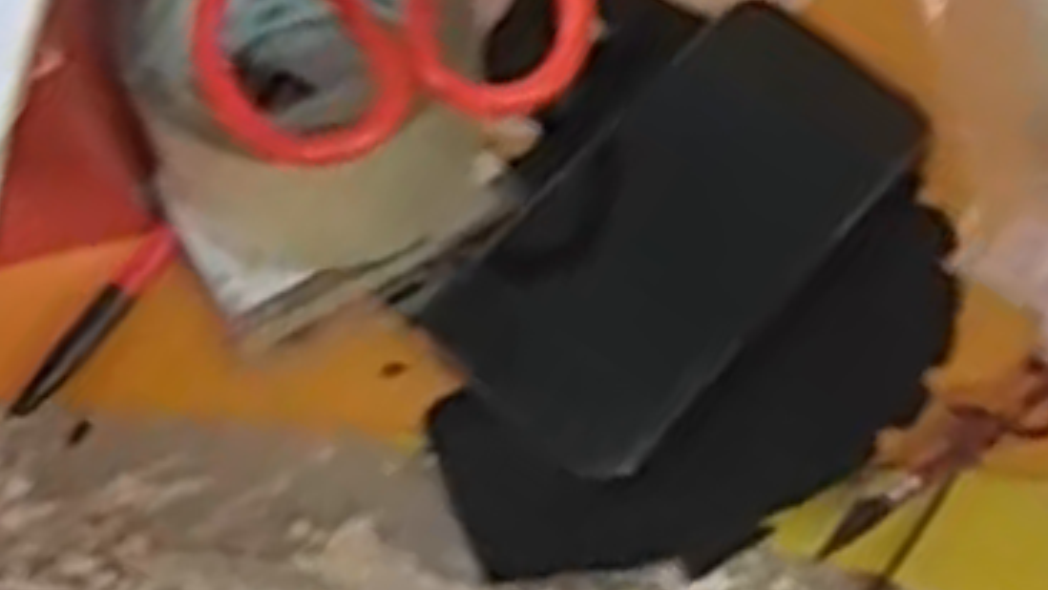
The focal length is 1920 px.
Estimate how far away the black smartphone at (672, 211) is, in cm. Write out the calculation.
Opposite edges: (852, 56), (495, 415)
Actual size parallel to the image plane: about 14.9 cm
Size in the image = sqrt((852 - 495)^2 + (415 - 56)^2) = 506 px
Distance = focal length * actual size / size in the image = 1920 * 14.9 / 506 = 56.5 cm
